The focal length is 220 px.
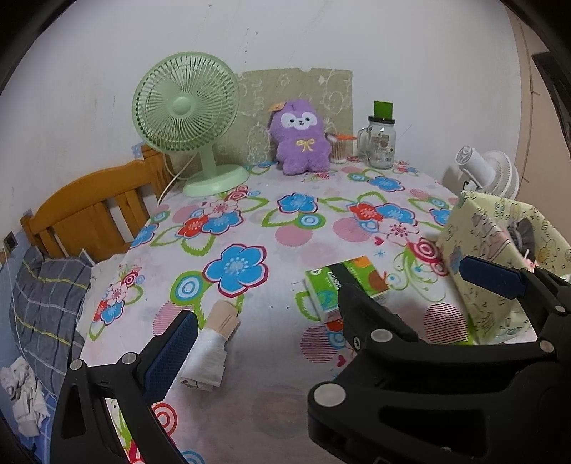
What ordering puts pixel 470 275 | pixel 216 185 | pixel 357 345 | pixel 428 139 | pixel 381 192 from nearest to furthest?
pixel 357 345
pixel 470 275
pixel 381 192
pixel 216 185
pixel 428 139

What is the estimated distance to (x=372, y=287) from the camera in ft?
0.656

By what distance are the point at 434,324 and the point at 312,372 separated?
134 mm

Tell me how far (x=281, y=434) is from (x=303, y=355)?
7.4 cm

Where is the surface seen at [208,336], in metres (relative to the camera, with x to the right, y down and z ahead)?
(-0.071, 0.078, 0.177)

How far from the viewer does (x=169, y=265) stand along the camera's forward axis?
285mm

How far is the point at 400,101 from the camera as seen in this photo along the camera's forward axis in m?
0.530

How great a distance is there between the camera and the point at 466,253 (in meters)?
0.184

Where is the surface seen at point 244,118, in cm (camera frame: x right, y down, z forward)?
(-12.1, -36.8, 53.3)

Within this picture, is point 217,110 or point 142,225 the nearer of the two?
point 217,110

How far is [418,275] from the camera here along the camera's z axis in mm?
235

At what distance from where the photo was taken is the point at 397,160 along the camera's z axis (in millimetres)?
602

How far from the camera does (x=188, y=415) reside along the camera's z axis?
0.431 ft

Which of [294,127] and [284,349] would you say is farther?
[294,127]

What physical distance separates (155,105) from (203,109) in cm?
9.9

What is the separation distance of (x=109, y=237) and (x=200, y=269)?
666 mm

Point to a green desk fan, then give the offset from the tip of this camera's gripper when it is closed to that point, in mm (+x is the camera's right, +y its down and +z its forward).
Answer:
(186, 107), offset (-182, -288, 172)

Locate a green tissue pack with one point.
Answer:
[353,279]

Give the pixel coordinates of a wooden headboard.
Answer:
(89,214)

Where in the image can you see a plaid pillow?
(46, 303)

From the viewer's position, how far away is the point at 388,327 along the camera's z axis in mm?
70

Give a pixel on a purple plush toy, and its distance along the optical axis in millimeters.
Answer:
(302, 137), 477 millimeters

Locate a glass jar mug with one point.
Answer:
[382,143]
